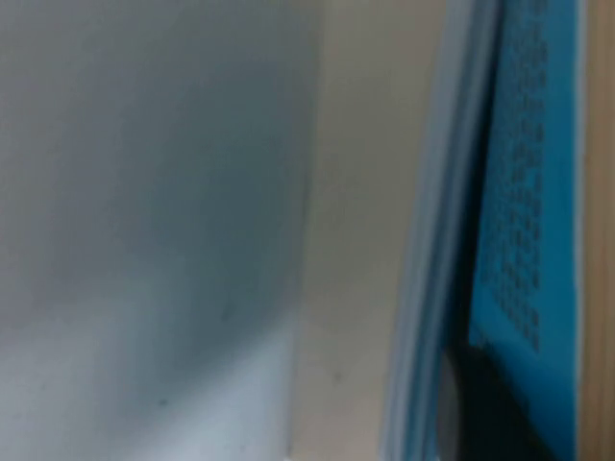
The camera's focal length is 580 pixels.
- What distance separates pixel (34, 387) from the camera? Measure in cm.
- 9.2 cm.
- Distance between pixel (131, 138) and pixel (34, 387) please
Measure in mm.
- 44 mm.
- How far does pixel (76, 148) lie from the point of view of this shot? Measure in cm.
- 9.3 cm.
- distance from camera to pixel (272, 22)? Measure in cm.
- 14.0 cm.
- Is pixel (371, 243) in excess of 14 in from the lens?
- No.
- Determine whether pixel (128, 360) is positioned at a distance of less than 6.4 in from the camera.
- Yes.
